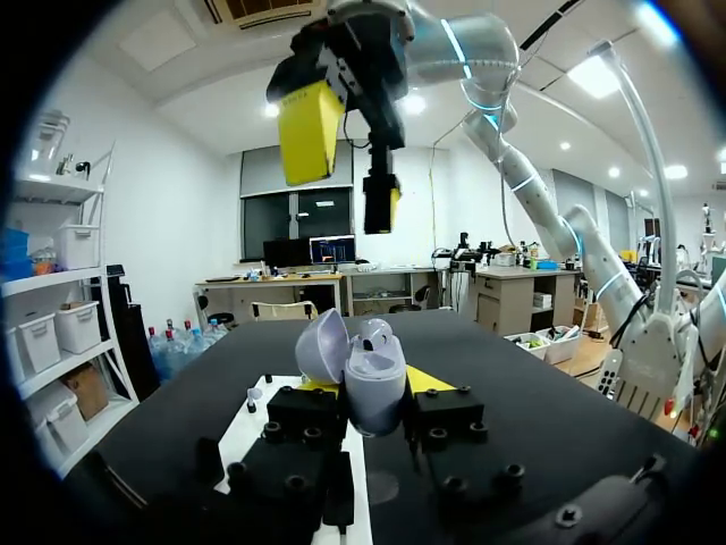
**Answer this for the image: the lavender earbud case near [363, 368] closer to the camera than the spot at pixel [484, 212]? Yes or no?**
yes

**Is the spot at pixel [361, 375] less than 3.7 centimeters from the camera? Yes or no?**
no

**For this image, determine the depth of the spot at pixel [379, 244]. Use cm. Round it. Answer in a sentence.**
Relative to the camera, the spot at pixel [379, 244] sits at a depth of 279 centimeters.

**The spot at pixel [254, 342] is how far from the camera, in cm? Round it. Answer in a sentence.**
Looking through the camera, the spot at pixel [254, 342] is about 51 centimeters away.

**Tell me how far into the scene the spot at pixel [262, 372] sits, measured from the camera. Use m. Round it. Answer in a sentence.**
The estimated depth of the spot at pixel [262, 372] from the camera is 0.36 meters.

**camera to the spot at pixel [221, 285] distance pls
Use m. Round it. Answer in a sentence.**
The estimated depth of the spot at pixel [221, 285] from the camera is 2.09 meters.

